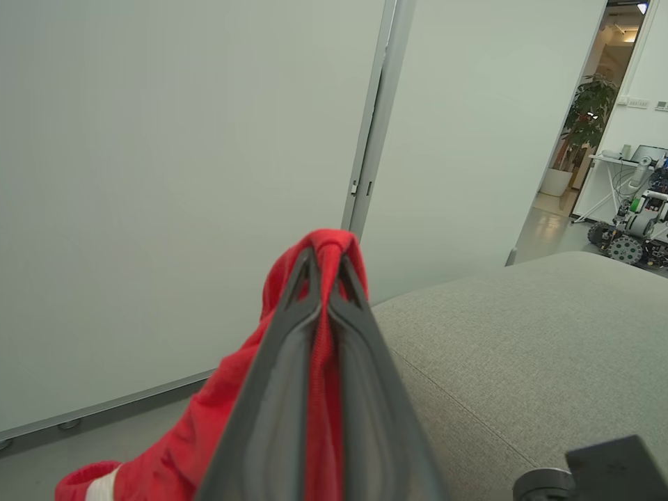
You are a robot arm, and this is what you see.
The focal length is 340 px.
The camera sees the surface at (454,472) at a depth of 15.6 inches.
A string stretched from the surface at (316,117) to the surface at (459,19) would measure 16.4 inches.
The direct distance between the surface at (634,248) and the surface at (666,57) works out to 73.1 inches.
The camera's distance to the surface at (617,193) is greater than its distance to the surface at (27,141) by 108.6 inches.
